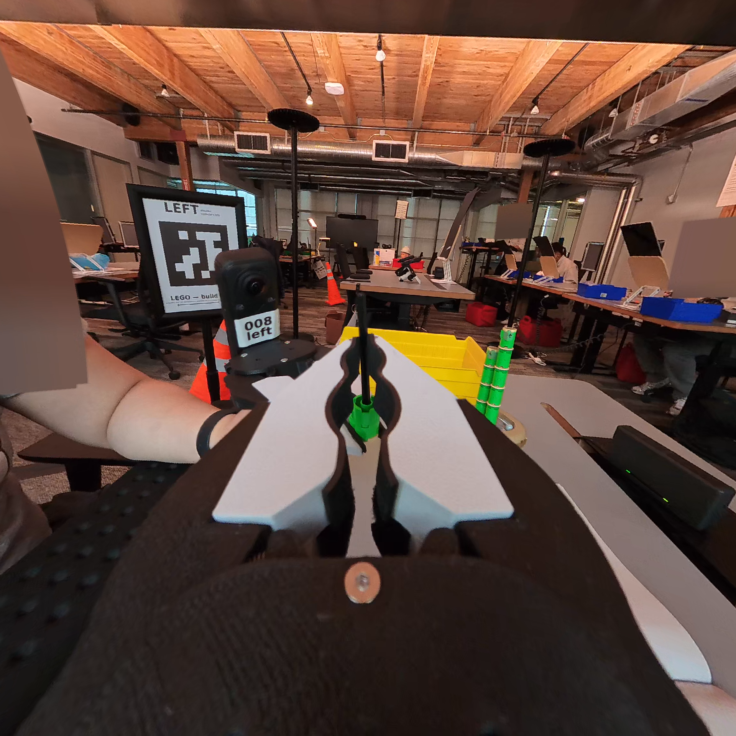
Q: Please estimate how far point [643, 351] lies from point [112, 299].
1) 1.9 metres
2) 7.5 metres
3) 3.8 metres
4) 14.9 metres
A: 3
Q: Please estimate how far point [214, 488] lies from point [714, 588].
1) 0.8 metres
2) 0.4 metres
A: 2
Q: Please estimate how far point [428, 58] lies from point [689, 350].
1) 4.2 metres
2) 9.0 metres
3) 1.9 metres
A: 1
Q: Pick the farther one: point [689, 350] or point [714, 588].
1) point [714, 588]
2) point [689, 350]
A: 2
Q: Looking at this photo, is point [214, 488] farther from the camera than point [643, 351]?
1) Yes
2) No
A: 2
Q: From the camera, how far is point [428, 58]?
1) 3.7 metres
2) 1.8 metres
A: 1
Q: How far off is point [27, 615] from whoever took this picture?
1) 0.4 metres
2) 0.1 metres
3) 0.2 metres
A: 3
